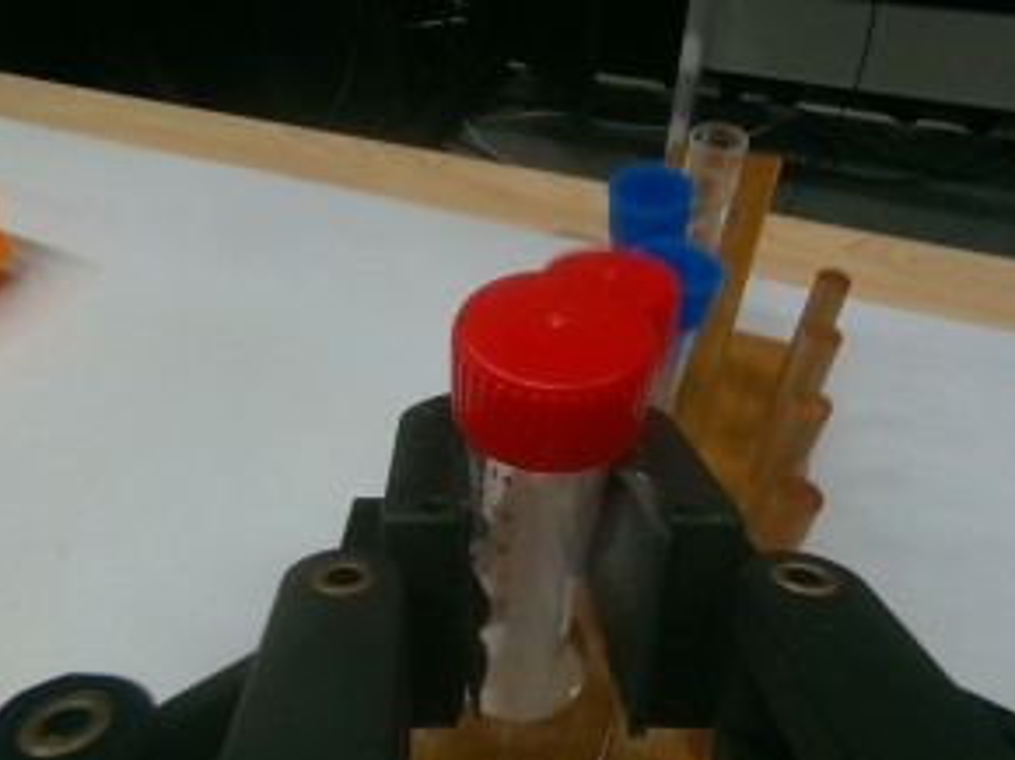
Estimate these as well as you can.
How far is the red cap at pixel 554,348 from where the picture was taken? A rough figure will do.
About 3 in.
Does the red cap at pixel 554,348 measure wider than 2 in across?
No.
